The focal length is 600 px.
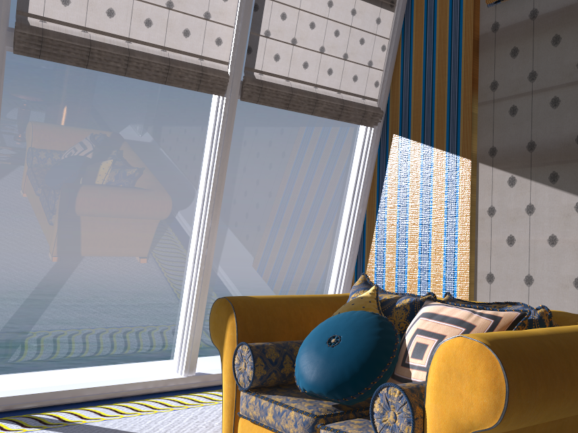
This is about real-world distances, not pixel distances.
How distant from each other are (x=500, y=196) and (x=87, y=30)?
114 inches

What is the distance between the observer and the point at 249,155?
28.9 metres

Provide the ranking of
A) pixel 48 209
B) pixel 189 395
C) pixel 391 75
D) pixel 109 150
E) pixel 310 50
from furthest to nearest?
pixel 109 150
pixel 48 209
pixel 391 75
pixel 310 50
pixel 189 395

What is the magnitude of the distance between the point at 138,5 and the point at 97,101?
77.4 feet

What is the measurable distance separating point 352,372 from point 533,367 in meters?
0.79

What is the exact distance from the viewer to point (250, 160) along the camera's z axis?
1141 inches

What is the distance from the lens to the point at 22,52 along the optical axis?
11.7ft

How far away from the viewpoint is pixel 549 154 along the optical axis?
3857 mm

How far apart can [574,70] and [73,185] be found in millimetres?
23871

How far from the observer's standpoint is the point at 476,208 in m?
4.31

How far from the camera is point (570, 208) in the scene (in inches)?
146

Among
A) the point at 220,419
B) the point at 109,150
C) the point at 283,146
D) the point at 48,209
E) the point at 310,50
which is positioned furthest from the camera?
the point at 283,146

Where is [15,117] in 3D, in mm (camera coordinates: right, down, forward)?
(-10686, -3878, 24162)

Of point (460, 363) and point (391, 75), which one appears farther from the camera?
point (391, 75)

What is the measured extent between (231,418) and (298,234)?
26871 millimetres

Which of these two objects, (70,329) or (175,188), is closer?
(70,329)

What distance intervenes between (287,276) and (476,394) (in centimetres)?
2803

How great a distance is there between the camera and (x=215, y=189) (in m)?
4.40

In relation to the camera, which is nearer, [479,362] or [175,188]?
[479,362]

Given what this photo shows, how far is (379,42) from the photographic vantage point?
4.97m

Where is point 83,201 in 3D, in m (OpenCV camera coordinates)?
(-8.50, -0.59, 25.32)

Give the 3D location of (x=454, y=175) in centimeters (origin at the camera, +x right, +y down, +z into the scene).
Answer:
(125, -31, 446)

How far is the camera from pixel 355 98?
4950 millimetres
